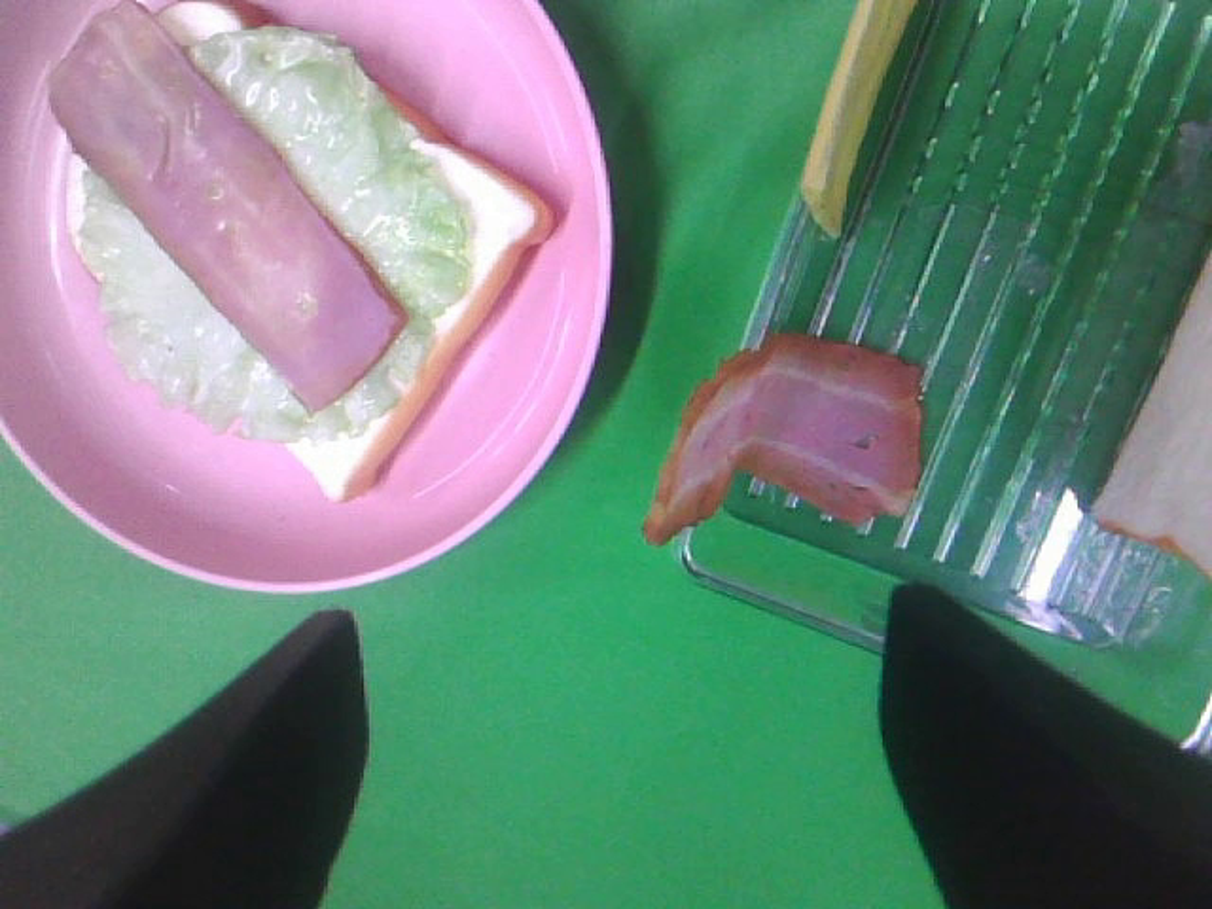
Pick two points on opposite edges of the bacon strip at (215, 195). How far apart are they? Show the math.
True span ≈ 12.7 cm
Edges: (78, 40), (368, 367)
Apparent span = √((368 − 78)² + (367 − 40)²) = 437 px
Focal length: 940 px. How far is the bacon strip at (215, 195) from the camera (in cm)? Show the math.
Depth = focal length × true span ÷ apparent span = 940 × 12.7 ÷ 437 = 27.3 cm
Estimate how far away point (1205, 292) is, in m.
0.242
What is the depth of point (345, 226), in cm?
26.7
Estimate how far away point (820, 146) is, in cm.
19.1
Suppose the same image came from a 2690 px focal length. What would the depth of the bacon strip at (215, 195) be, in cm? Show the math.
Depth = focal length × true span ÷ apparent span = 2690 × 12.7 ÷ 437 = 78.2 cm
